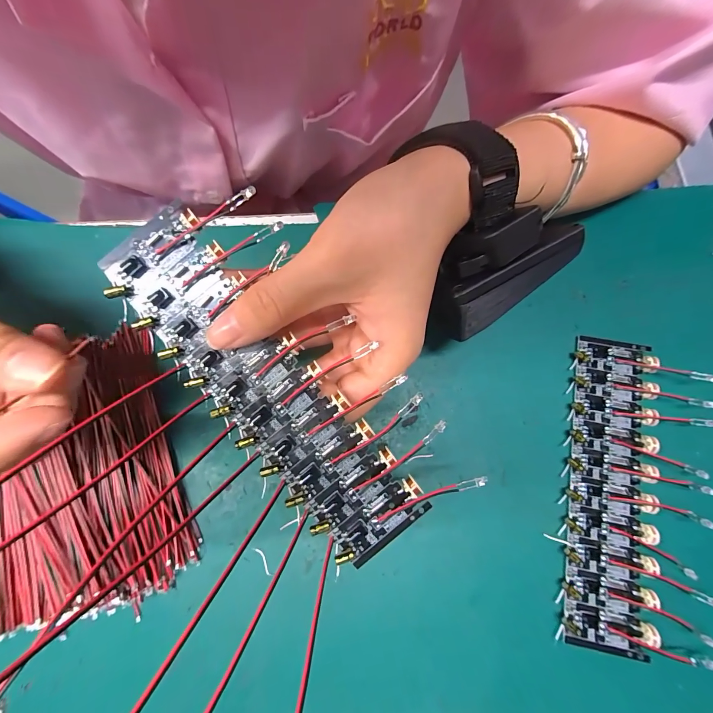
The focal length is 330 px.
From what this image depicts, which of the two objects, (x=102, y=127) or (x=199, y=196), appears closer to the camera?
(x=102, y=127)

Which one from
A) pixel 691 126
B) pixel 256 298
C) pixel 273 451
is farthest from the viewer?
pixel 691 126

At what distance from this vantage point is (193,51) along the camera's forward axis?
161 millimetres

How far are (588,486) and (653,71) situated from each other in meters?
0.21

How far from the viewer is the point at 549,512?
0.18m

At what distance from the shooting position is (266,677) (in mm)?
163

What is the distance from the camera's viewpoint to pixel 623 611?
0.17 metres

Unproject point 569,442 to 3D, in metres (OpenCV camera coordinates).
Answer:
(0.122, 0.049, 0.188)

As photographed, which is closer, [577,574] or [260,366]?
[260,366]

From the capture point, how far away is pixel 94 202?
32.2cm

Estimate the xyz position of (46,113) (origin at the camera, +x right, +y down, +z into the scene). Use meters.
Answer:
(-0.152, -0.119, 0.160)

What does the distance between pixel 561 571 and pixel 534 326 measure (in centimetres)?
14.2

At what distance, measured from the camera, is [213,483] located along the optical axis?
18.1 cm

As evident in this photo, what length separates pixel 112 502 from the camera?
0.17m

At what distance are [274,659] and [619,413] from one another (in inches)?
9.04

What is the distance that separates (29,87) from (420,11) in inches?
7.23

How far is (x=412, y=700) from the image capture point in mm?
162

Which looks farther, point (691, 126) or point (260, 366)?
point (691, 126)

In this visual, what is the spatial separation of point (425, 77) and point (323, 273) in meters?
0.15

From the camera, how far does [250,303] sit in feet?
0.39

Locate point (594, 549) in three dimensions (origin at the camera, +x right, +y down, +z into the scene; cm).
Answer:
(12.8, 10.3, 17.5)

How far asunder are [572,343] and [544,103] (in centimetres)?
14.8

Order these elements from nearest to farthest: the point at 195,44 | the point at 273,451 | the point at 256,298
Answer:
the point at 256,298 < the point at 273,451 < the point at 195,44
